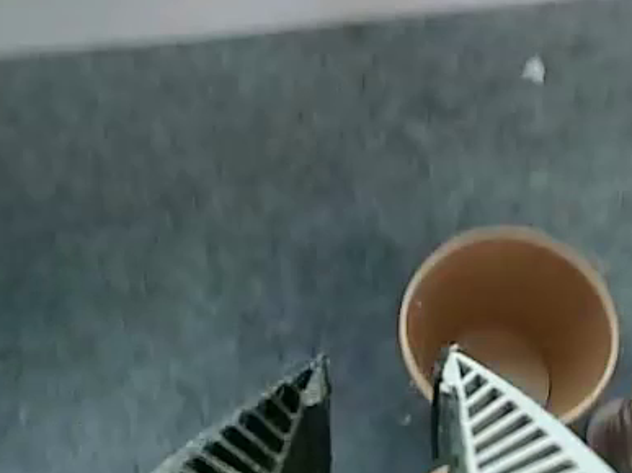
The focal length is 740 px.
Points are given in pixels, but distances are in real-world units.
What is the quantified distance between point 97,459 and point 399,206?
0.604 ft

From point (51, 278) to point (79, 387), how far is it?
0.197 feet

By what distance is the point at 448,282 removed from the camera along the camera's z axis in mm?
282

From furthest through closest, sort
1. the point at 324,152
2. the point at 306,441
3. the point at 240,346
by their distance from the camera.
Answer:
1. the point at 324,152
2. the point at 240,346
3. the point at 306,441

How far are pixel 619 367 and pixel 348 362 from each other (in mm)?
121

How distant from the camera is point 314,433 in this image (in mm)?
124

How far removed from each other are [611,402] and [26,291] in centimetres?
28.3

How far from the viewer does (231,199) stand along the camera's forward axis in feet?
1.255

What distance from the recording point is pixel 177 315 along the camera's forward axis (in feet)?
1.186

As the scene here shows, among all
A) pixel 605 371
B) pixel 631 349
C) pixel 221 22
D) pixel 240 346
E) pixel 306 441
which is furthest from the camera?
pixel 221 22

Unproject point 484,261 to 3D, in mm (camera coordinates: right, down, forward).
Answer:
(64, 10, 275)

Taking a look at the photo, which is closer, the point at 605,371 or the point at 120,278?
the point at 605,371

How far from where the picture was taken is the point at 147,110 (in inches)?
16.29

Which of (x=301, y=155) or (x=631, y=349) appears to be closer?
(x=631, y=349)

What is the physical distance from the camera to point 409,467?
31.5 centimetres

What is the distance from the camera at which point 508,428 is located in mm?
106

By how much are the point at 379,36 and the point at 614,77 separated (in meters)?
0.127

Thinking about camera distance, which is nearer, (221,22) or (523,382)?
(523,382)

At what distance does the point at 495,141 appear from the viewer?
372 millimetres

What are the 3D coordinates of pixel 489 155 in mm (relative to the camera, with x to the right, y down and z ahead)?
(87, -41, 369)

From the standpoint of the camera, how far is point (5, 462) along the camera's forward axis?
34.6 cm

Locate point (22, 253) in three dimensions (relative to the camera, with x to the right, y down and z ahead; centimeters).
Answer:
(-14.9, 0.9, 38.8)

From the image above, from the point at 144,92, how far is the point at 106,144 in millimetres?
36
